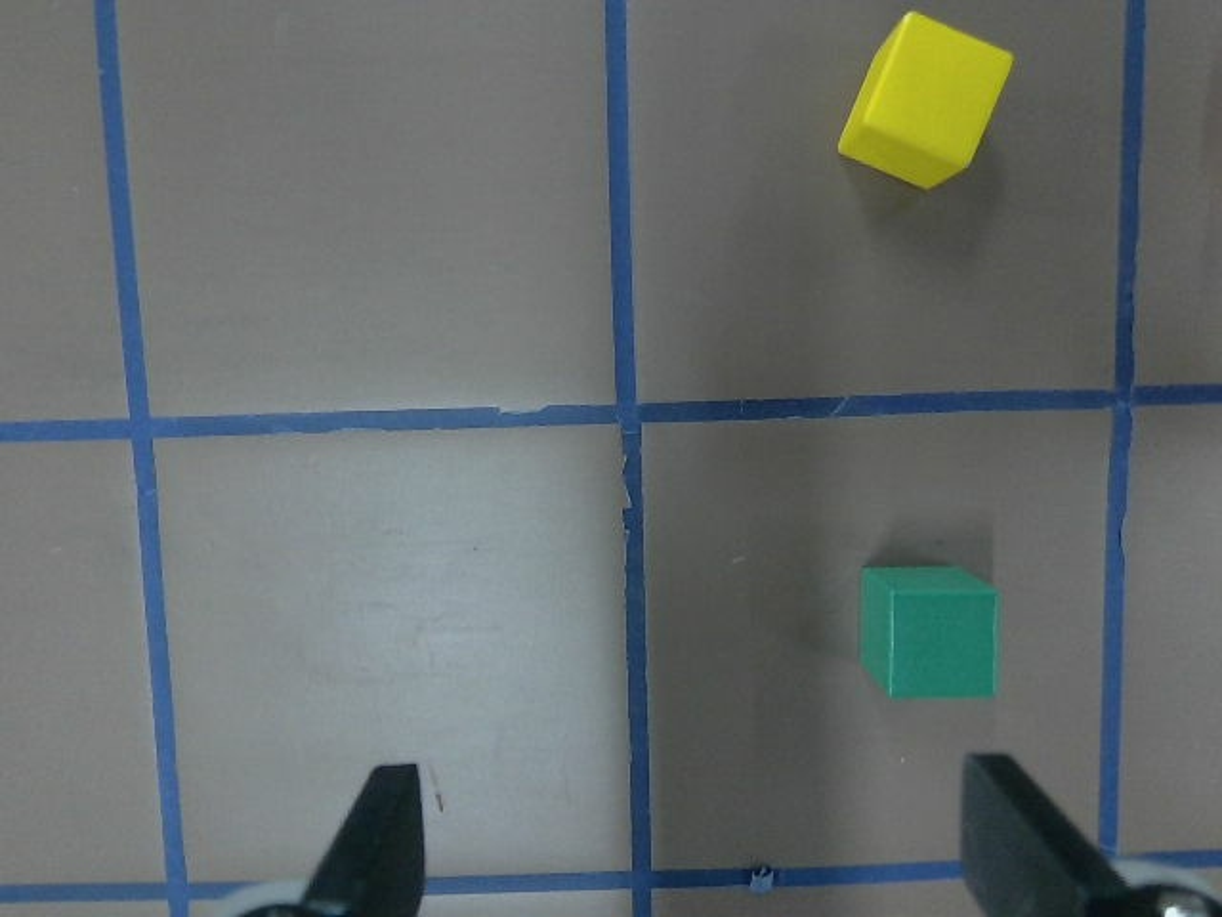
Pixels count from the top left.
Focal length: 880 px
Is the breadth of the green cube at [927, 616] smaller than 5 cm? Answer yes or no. No
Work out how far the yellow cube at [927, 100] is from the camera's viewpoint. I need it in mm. Roughly 368 mm from the viewpoint.
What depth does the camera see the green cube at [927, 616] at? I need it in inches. Roughly 15.5 in.
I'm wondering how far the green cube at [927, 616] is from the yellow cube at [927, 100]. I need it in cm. Around 22.1 cm, point to point.
